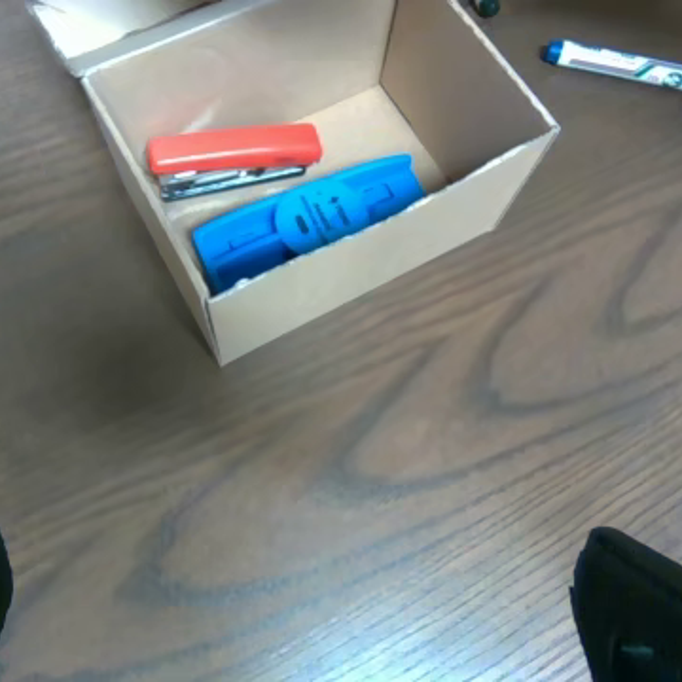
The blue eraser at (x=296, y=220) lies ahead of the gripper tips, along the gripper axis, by 28 centimetres.
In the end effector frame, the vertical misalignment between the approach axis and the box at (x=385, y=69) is 6 centimetres up.
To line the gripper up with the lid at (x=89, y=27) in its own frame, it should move 13 centimetres left and 8 centimetres up.
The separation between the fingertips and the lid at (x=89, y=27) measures 42 centimetres.
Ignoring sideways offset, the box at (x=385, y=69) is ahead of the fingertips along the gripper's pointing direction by 37 centimetres.
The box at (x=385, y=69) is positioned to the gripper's right.
